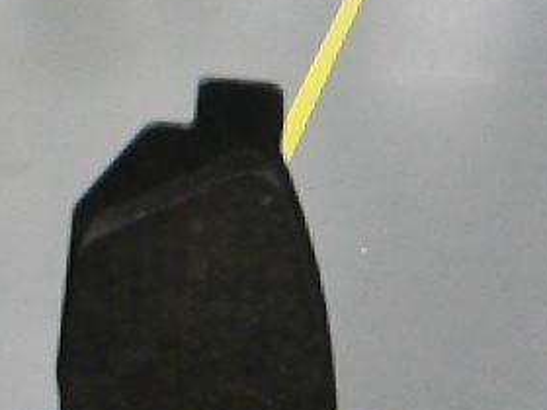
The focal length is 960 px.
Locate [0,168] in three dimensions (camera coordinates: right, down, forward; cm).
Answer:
(-64.5, -8.6, 224.6)

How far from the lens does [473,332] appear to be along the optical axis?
5.820ft

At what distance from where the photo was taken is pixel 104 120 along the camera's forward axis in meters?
2.463

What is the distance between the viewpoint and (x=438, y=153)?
2344 millimetres

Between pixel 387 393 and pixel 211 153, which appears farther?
pixel 387 393

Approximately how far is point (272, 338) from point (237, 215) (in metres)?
0.016

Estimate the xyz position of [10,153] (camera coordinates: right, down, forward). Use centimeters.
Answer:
(-63.9, -12.7, 231.0)

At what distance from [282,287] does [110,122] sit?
239.5 centimetres

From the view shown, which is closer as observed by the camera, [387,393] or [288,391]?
[288,391]

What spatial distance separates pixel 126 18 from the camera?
3.066 metres

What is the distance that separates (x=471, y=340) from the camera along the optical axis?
175.3 cm

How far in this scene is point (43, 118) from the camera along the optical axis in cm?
247.2

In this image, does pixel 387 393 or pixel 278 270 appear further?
pixel 387 393

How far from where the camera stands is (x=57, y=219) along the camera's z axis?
6.701ft

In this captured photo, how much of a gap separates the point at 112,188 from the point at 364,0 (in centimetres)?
317.1

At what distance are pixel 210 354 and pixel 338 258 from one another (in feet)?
6.065

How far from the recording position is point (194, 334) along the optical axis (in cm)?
11.6

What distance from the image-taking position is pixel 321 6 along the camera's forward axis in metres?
3.169

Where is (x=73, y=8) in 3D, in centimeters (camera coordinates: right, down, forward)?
(-65.7, -64.3, 315.1)

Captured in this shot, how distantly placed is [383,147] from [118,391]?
2.274 m

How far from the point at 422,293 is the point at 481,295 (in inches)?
4.35
